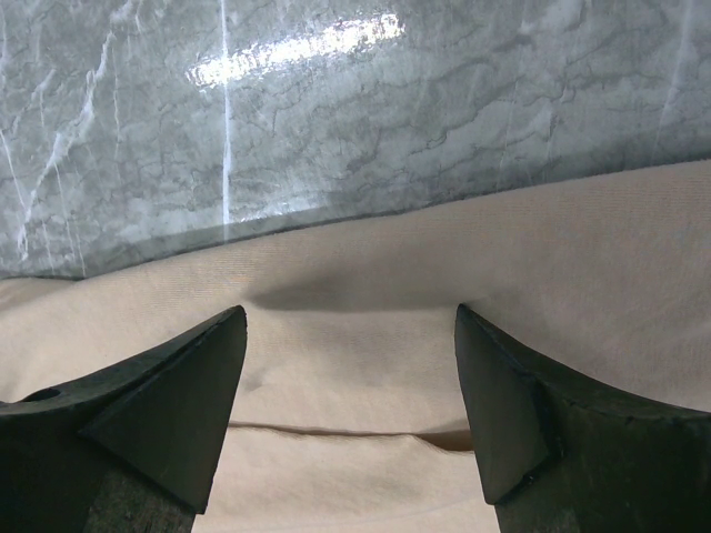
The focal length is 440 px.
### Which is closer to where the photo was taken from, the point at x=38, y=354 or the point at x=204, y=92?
the point at x=204, y=92

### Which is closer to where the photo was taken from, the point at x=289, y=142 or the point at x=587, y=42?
the point at x=587, y=42

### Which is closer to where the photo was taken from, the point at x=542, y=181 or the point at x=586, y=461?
the point at x=586, y=461

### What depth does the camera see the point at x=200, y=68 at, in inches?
5 in

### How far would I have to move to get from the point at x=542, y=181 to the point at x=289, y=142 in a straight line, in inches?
3 in

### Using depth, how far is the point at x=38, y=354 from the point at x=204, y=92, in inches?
7 in

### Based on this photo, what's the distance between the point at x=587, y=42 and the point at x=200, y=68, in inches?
4 in

